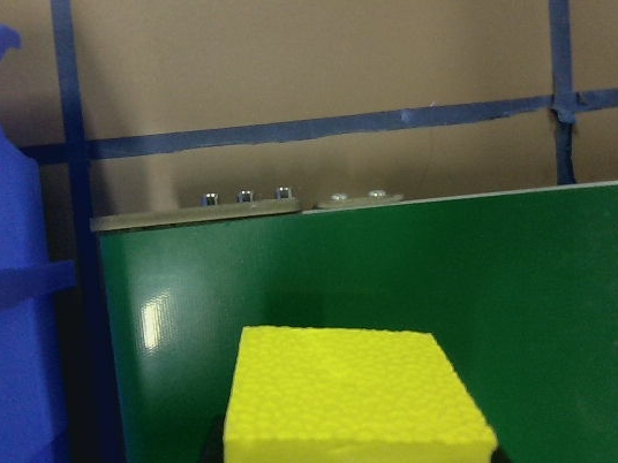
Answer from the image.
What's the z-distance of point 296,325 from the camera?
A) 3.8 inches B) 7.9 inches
B)
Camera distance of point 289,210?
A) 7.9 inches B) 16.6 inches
A)
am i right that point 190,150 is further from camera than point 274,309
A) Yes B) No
A)
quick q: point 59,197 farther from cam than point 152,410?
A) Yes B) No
A)
